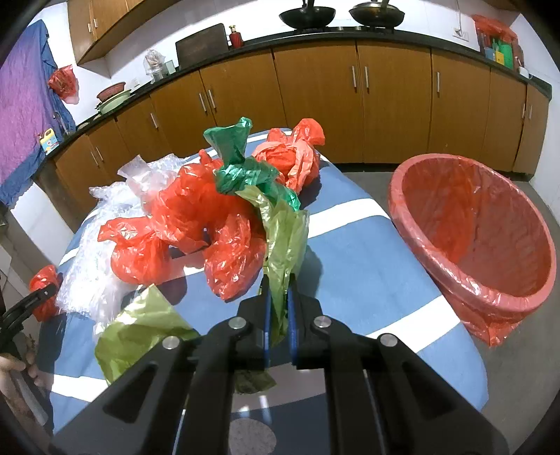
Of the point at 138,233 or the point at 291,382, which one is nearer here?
the point at 291,382

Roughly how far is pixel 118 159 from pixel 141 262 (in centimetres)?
147.2

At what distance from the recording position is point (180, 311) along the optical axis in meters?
0.162

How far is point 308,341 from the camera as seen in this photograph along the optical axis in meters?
0.069

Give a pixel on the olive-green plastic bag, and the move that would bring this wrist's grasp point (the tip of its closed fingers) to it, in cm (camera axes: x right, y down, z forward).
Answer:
(287, 228), offset (0.3, -3.7, -2.0)

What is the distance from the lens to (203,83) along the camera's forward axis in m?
0.865

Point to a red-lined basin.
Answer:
[483,224]

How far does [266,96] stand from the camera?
89.6 cm

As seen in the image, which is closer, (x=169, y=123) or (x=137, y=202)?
(x=137, y=202)

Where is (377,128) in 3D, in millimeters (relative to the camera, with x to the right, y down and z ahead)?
(493, -498, 906)

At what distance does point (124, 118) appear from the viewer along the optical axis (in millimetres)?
1027

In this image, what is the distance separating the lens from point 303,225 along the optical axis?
0.112 m

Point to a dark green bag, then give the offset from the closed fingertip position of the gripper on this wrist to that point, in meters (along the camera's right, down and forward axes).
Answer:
(245, 175), offset (-0.023, -0.072, 0.011)

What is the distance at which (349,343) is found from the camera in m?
0.064

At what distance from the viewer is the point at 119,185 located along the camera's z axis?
277 mm

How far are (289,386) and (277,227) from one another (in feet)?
0.328

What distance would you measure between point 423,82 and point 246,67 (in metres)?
0.846

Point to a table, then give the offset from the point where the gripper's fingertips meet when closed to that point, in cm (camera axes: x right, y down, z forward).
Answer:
[368, 252], offset (7.4, -1.6, 4.0)

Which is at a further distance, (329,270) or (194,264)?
(194,264)

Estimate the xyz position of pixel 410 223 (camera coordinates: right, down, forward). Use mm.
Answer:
(125, -5, 178)

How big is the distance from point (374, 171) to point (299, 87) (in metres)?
0.616
